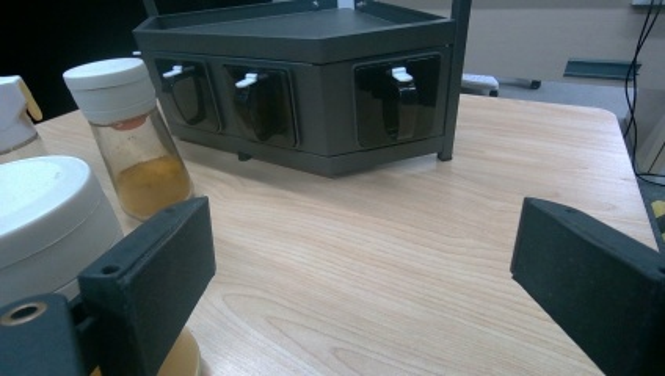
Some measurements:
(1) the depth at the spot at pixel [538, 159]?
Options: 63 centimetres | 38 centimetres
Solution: 38 centimetres
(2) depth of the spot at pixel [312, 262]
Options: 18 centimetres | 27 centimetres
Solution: 27 centimetres
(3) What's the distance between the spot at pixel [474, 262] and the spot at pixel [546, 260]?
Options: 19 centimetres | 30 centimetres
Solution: 19 centimetres
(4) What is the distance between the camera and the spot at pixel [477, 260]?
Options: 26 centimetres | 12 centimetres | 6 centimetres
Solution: 26 centimetres
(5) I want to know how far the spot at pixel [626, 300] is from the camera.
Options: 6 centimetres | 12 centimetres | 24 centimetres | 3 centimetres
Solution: 6 centimetres
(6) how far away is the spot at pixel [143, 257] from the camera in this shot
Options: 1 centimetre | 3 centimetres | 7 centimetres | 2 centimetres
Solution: 7 centimetres
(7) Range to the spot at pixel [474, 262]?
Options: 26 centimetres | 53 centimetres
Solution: 26 centimetres
